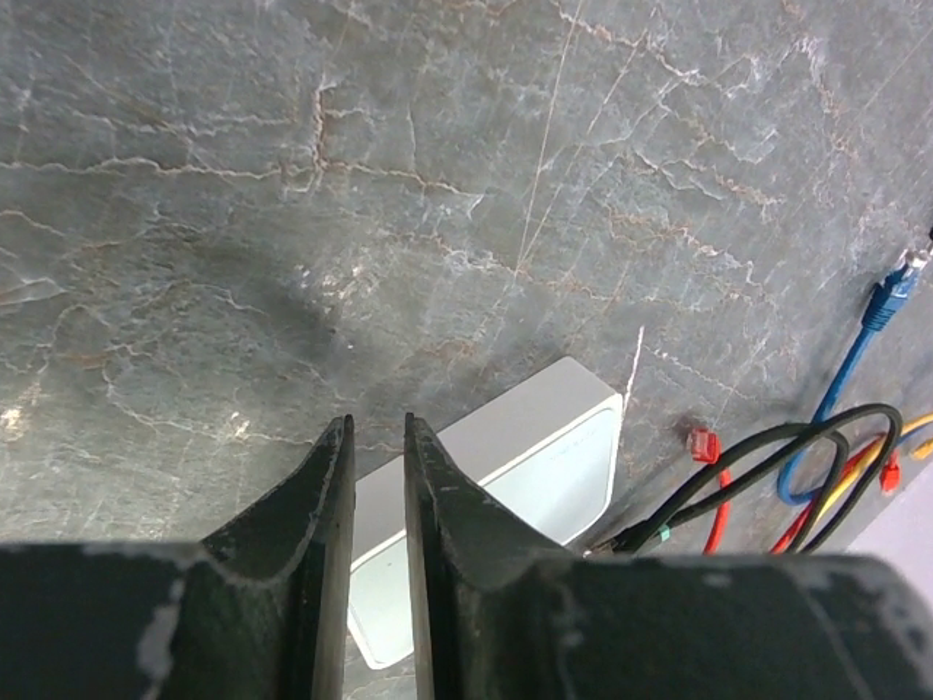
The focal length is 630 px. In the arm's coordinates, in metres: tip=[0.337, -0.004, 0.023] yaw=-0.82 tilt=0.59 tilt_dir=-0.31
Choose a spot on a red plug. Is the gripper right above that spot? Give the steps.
Red plug: pixel (706, 444)
Where the gripper would land: (347, 393)
Error right in the picture ≈ 0.188 m
Error up in the picture ≈ -0.105 m
Picture right, in the arm's axes = (cos(yaw), sin(yaw)) = (cos(-0.82), sin(-0.82)) = (0.682, -0.731)
Picture up, in the arm's axes = (-sin(yaw), cos(yaw)) = (0.731, 0.682)
Move = error right * picture right + error up * picture up = 0.188 * (0.682, -0.731) + (-0.105) * (0.731, 0.682) = (0.051, -0.209) m
Target = tip + move = (0.337, -0.004) + (0.051, -0.209) = (0.388, -0.213) m
Length of the move = sqrt(0.051^2 + (-0.209)^2) = 0.215 m
Lined up (within 0.02 m)? 0.215 >= 0.02, so no
